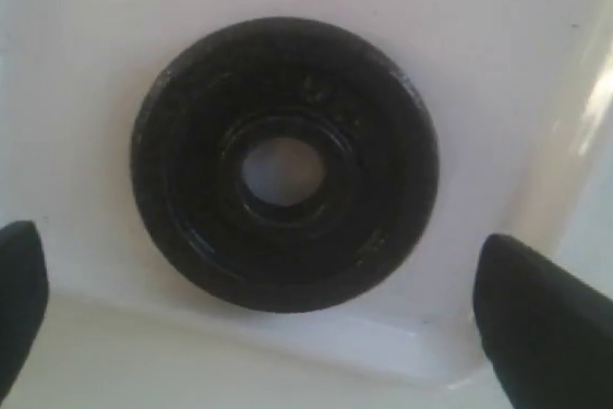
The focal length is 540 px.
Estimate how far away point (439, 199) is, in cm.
18.1
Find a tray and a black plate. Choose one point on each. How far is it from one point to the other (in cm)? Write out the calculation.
Tray: pixel (82, 3), depth ≈ 16.8 cm
Black plate: pixel (284, 163), depth ≈ 17.6 cm
Gap in the image plane ≈ 8.0 cm
Depth gap = 17.6 - 16.8 = 0.8 cm
Total distance = √(gap in the image plane² + depth gap²) = √(8.0² + 0.8²) = 8.0 cm
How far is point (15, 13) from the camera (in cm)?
16.7
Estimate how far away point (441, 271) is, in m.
0.186
